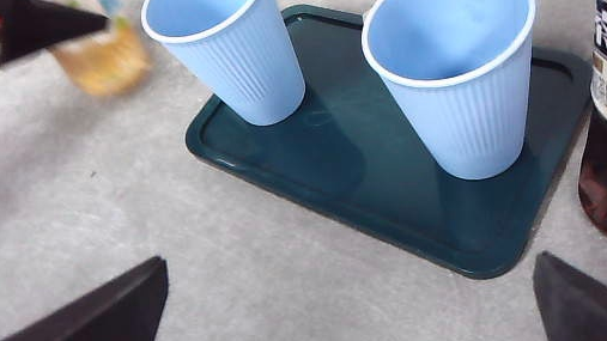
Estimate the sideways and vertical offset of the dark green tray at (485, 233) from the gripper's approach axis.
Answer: 3.0 inches to the right, 3.5 inches down.
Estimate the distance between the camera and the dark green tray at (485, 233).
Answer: Around 12.1 inches.
